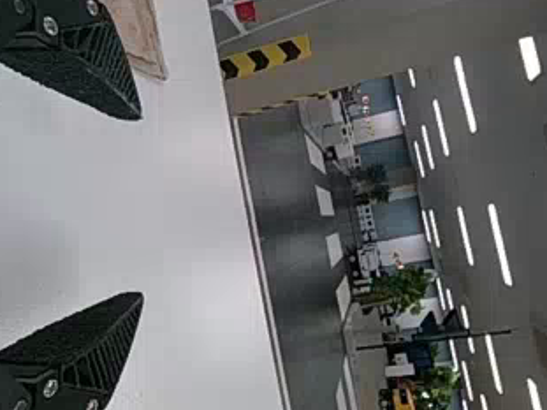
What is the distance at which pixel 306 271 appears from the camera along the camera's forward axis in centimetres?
478.7

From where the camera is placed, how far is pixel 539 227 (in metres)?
4.233

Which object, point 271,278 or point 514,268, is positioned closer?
point 271,278

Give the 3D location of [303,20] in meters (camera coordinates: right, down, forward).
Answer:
(0.167, -1.018, 2.088)

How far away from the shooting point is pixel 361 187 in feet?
33.237

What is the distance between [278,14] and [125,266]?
214.0cm

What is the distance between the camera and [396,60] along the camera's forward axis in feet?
8.135

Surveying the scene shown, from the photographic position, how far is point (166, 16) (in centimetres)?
43.6

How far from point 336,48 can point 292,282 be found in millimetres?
2528

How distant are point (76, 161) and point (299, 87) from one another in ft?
8.283

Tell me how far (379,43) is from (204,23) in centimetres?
192.9

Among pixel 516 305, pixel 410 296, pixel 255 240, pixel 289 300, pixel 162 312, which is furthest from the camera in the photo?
pixel 410 296

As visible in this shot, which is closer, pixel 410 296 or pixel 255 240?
pixel 255 240

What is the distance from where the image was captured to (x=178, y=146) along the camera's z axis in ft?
1.312

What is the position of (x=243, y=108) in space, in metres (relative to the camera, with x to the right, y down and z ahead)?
(-0.221, -0.726, 2.877)

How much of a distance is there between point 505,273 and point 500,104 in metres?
2.611

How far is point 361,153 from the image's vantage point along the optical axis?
1007.6 cm

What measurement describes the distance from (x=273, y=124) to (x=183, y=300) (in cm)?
443.5

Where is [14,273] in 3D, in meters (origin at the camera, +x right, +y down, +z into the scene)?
(-0.141, 0.037, 0.213)

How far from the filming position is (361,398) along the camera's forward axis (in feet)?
21.073

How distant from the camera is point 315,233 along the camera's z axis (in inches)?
230.40

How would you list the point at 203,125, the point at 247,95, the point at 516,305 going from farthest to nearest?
the point at 516,305 > the point at 247,95 > the point at 203,125

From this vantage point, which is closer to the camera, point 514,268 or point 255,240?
point 255,240
